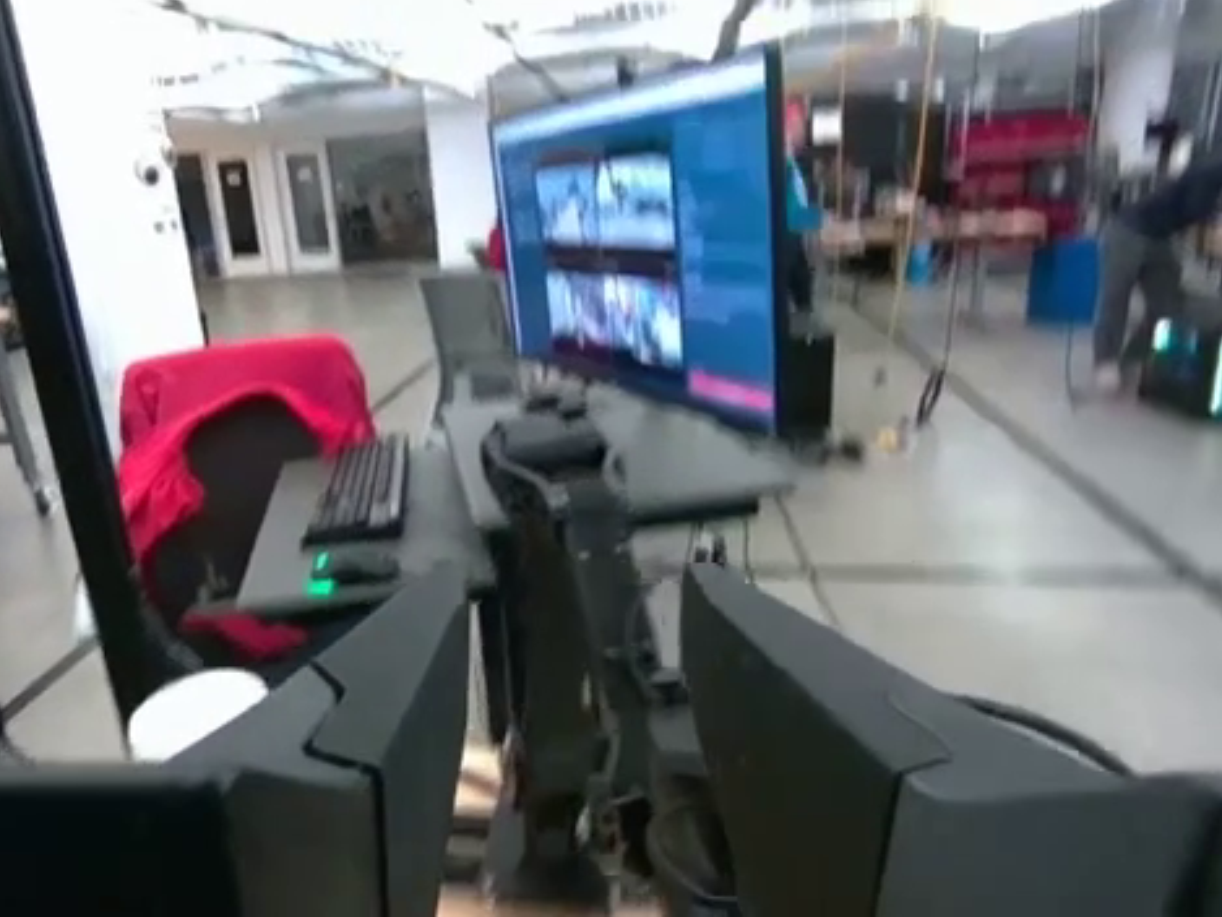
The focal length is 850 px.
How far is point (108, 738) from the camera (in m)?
2.323
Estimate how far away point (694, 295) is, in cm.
104.3
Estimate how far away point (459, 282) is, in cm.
277.6
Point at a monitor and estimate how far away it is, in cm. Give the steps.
Location: (637, 170)
Edges: (638, 84), (638, 392)
Size in pixels = 392 - 84 = 308 px
Actual size ≈ 40.3 cm
Depth = focal length * actual size / size in pixels = 850 * 40.3 / 308 = 111.2 cm
